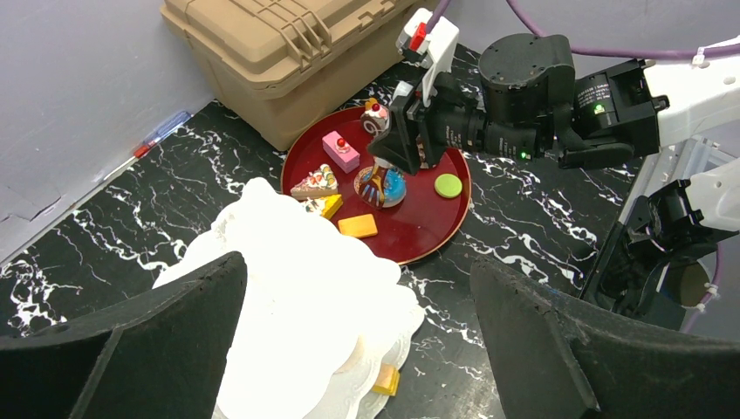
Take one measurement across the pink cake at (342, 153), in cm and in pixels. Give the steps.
Real size ≈ 7.2 cm
Opposite edges: (325, 136), (356, 167)
Size in pixels = √((356 − 325)² + (167 − 136)²) = 44 px
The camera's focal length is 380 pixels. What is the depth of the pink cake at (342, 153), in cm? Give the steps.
Depth = focal length × real size / size in pixels = 380 × 7.2 / 44 = 62.2 cm
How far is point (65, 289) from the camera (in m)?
0.535
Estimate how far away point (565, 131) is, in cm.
33.1
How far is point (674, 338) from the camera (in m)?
0.064
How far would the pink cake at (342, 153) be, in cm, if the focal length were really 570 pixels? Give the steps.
Depth = focal length × real size / size in pixels = 570 × 7.2 / 44 = 93.3 cm
